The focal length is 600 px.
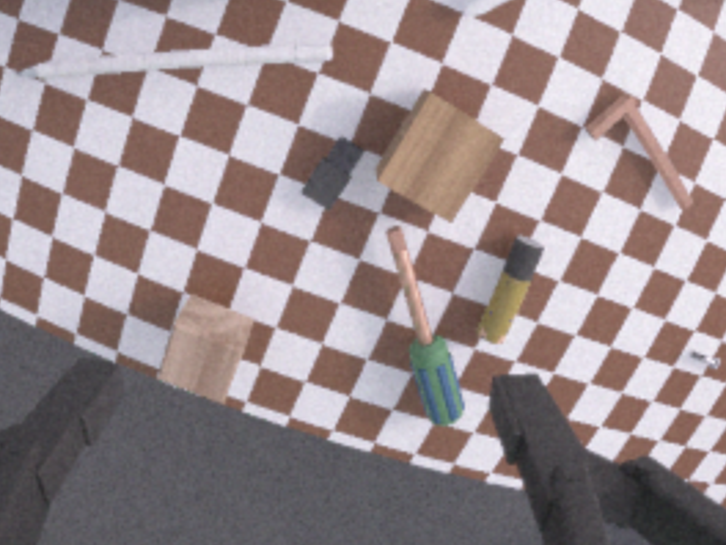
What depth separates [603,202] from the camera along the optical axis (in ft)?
0.863

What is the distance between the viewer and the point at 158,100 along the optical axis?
0.239 metres

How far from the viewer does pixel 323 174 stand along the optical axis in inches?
9.71

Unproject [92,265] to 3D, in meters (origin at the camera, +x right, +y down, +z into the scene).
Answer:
(-0.130, 0.000, 0.268)

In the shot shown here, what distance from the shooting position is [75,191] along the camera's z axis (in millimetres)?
253

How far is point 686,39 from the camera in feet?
0.769

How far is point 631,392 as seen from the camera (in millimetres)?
306

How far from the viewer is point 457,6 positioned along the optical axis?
8.98 inches

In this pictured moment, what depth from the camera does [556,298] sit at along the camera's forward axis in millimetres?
281

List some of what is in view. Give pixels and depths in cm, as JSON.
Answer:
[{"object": "pen", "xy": [180, 59], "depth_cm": 22.6}, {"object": "cube", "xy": [204, 348], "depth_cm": 24.9}, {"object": "screwdriver", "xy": [427, 345], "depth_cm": 27.1}, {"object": "battery", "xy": [510, 290], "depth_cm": 26.3}, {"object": "block", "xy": [438, 155], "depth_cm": 23.0}, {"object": "plug", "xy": [334, 174], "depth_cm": 24.7}]
